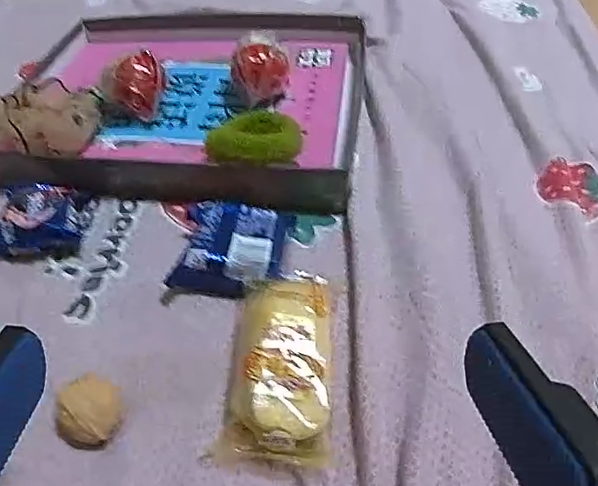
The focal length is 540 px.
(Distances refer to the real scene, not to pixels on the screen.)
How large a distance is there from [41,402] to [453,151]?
0.316 meters

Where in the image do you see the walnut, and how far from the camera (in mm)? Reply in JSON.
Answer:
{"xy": [88, 410], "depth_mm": 226}

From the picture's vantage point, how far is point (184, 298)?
0.978 feet

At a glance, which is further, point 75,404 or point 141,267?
point 141,267

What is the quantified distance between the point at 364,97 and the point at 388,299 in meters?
0.204

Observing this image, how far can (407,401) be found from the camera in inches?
9.64

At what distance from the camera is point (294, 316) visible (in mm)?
251

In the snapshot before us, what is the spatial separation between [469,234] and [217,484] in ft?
0.679

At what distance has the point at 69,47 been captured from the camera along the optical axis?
0.498m

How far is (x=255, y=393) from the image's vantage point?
0.228 metres

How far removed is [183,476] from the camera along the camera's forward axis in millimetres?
222

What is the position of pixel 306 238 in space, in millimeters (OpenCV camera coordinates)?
(5, -3, 337)

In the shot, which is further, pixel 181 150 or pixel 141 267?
pixel 181 150

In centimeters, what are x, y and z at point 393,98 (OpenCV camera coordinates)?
(7.9, -11.7, 42.5)

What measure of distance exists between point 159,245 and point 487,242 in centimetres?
20.5

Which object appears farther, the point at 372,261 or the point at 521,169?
the point at 521,169

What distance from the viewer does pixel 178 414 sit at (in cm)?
24.4

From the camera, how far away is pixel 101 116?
16.59 inches
